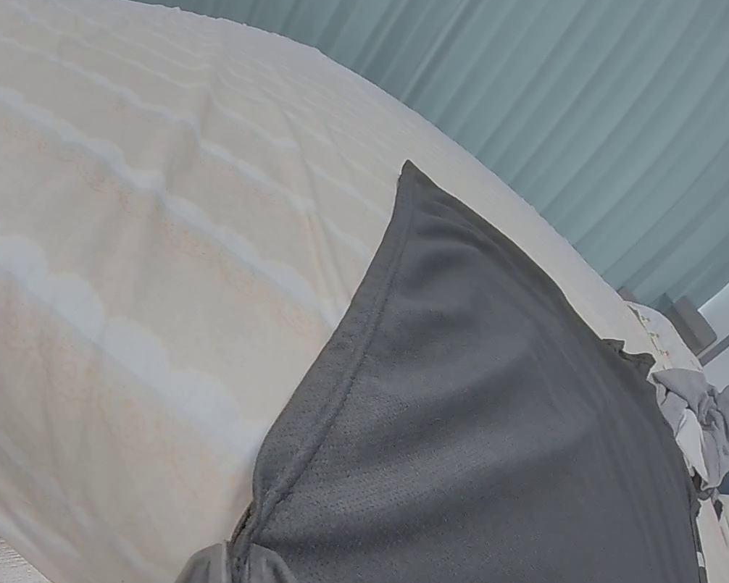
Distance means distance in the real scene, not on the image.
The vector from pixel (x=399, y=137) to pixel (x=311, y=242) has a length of 19.0 inches.
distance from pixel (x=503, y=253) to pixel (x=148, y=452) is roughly 14.5 inches
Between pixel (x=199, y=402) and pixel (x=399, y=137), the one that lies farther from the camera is pixel (x=399, y=137).
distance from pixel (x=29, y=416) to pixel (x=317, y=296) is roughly 5.1 inches
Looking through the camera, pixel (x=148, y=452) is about 3.6 inches away.
